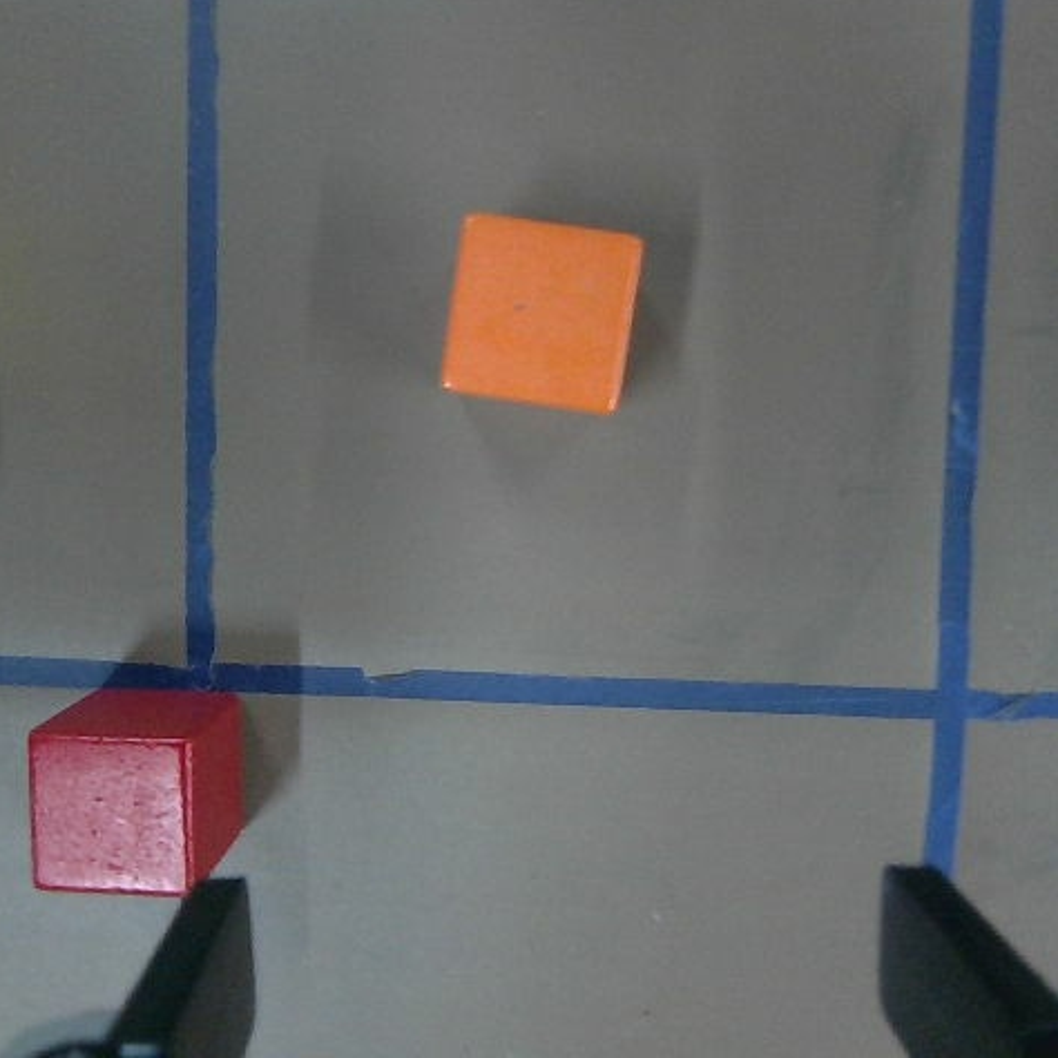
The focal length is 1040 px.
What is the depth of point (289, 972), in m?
0.354
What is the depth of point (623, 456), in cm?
33.2
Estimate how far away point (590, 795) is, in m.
0.343
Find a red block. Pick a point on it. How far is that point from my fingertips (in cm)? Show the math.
Where the fingertips would meet: at (558, 896), depth: about 16.0 cm
Red block: at (137, 768), depth: about 30.0 cm
Forward = object depth - fingertip depth = 30.0 - 16.0 = 14.0 cm
Right of the fingertips: about -11.1 cm
Down from the fingertips: about 1.4 cm
Total distance = sqrt(forward^2 + right^2 + down^2) = sqrt(14.0^2 + (-11.1)^2 + 1.4^2) = 17.9 cm
